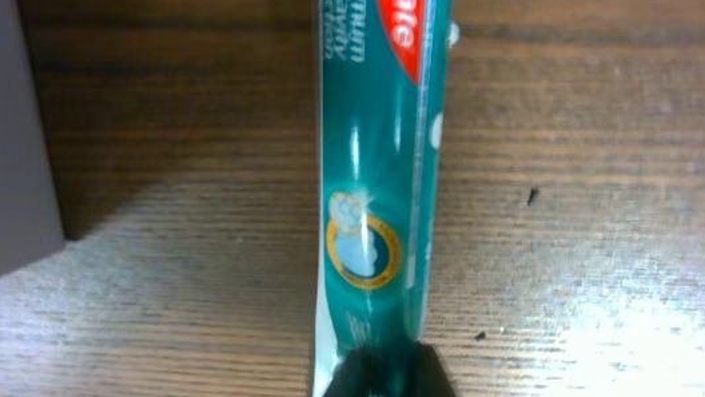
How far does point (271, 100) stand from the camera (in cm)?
9.5

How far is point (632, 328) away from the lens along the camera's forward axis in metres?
0.094

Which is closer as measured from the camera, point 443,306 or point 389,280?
point 389,280

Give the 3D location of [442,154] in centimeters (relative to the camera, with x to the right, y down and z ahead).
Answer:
(1.9, -0.9, 9.2)

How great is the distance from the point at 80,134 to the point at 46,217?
0.83 inches

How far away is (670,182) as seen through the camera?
0.282ft

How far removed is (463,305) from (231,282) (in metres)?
0.056

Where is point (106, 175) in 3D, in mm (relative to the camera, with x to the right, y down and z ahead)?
(-58, -5, 105)

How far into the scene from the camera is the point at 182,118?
0.099 metres

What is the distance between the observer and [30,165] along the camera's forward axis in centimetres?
10.1

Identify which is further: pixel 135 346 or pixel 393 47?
pixel 135 346

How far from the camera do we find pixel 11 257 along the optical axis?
0.096 metres

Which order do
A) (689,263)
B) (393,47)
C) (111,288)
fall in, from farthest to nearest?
(111,288), (689,263), (393,47)

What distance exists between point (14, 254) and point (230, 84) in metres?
0.059

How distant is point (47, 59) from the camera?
3.97 inches

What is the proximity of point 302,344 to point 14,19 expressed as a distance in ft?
0.314

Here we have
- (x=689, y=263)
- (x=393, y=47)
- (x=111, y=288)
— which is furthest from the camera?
(x=111, y=288)

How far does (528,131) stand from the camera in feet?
0.289

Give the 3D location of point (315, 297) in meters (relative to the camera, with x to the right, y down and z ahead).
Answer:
(-0.009, 0.024, 0.104)

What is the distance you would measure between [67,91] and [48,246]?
1.44 inches

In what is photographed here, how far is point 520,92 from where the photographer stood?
0.087 m

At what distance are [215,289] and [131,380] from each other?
38 mm

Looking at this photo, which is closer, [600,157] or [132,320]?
[600,157]
